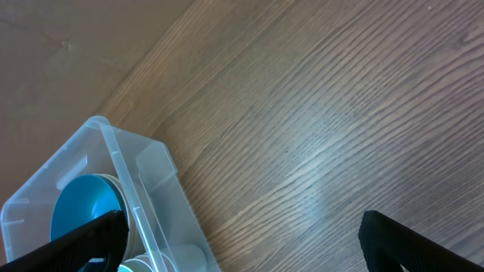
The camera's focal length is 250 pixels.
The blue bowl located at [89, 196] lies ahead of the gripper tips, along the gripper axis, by 27.3 centimeters.
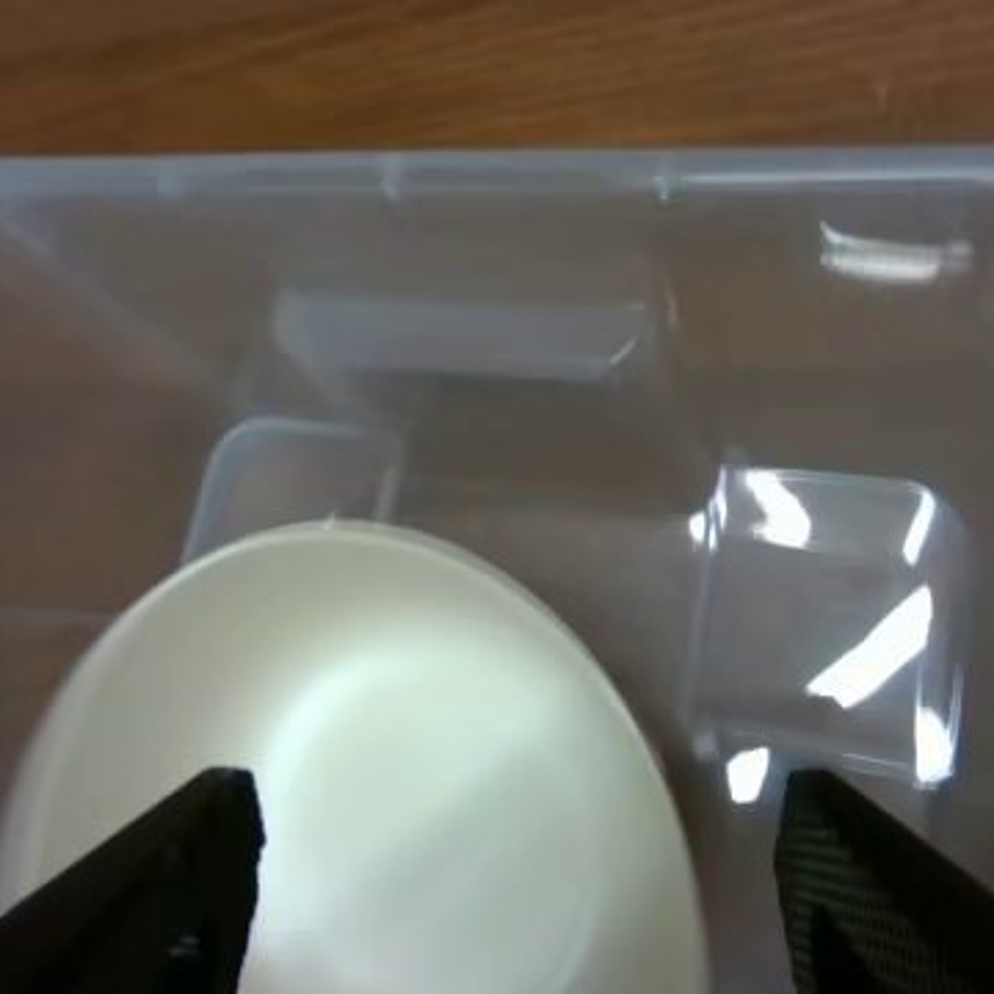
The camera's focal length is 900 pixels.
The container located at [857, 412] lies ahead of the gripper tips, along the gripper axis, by 13.8 centimeters.
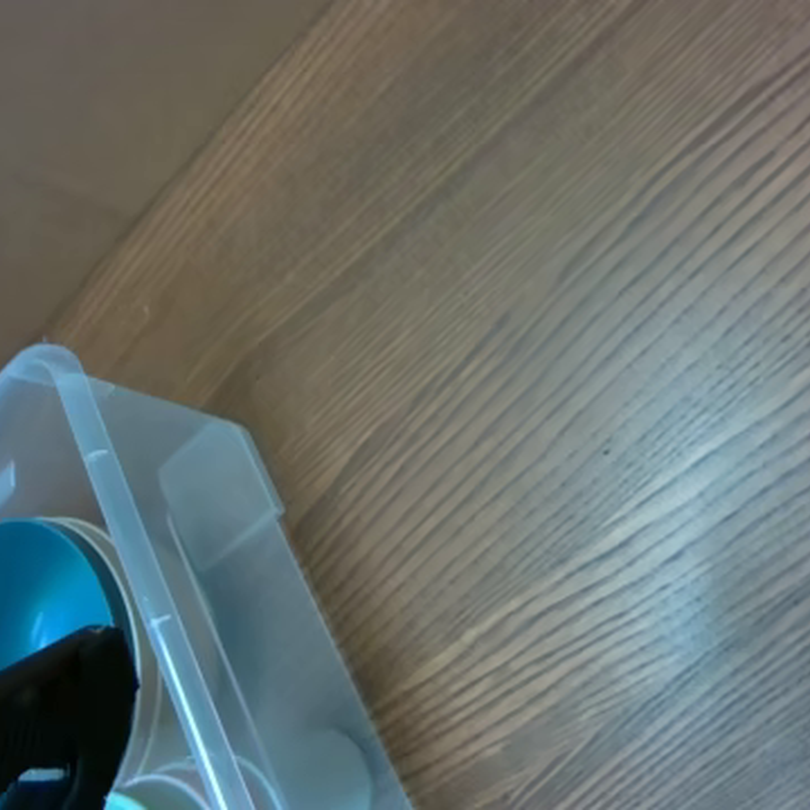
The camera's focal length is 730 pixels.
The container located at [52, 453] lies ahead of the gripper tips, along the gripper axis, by 28.1 centimeters.
